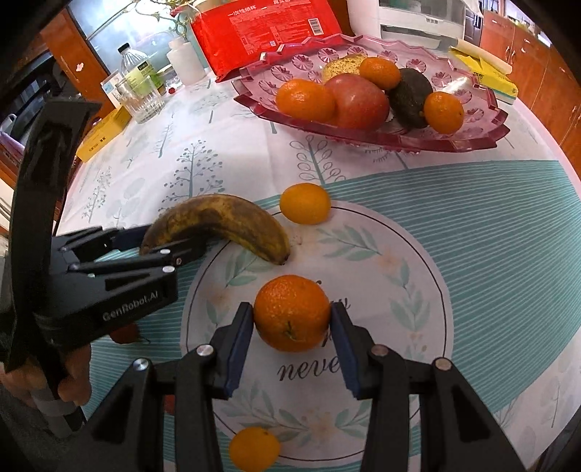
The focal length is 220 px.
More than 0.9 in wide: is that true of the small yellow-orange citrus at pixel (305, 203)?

Yes.

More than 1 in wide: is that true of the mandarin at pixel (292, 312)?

Yes.

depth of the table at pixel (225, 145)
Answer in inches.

9.0

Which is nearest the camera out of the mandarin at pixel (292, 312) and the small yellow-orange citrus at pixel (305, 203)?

mandarin

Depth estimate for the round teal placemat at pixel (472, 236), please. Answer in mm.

139

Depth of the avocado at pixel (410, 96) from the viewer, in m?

0.152

